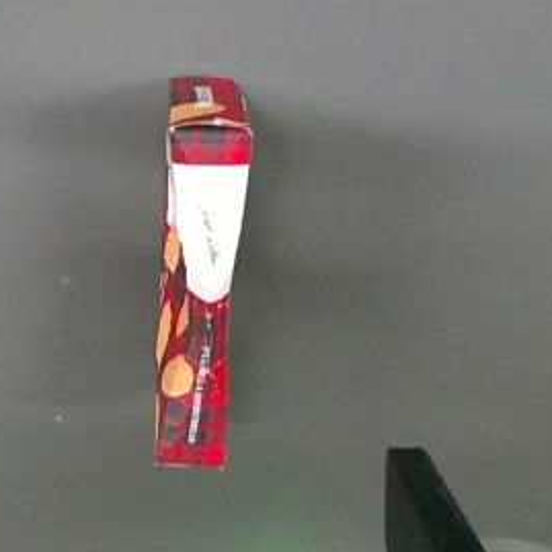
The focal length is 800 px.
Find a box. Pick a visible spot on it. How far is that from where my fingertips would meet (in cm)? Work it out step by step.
Where the fingertips would meet: pixel (147, 458), depth ≈ 16.3 cm
Box: pixel (208, 146), depth ≈ 39.6 cm
Forward = object depth - fingertip depth = 39.6 - 16.3 = 23.3 cm
Right of the fingertips ≈ 1.3 cm
Down from the fingertips ≈ -8.1 cm
Straight-line distance = sqrt(forward^2 + right^2 + down^2) = sqrt(23.3^2 + 1.3^2 + (-8.1)^2) = 24.7 cm
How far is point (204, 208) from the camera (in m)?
0.406
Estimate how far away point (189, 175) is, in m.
0.401
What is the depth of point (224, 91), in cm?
45.8
